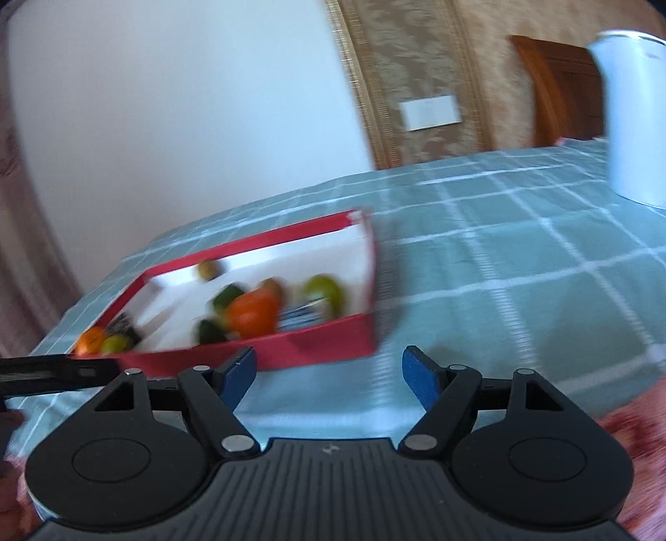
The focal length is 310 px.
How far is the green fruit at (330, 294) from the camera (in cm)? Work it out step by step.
Physical span ≈ 3.1 cm
Edges: (307, 281), (344, 303)
Span in pixels = √((344 − 307)² + (303 − 281)²) = 43 px
Depth = focal length × physical span ÷ span in pixels = 310 × 3.1 ÷ 43 = 22.3 cm
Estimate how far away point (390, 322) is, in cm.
21.4
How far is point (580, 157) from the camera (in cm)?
43.1
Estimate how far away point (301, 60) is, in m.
0.756
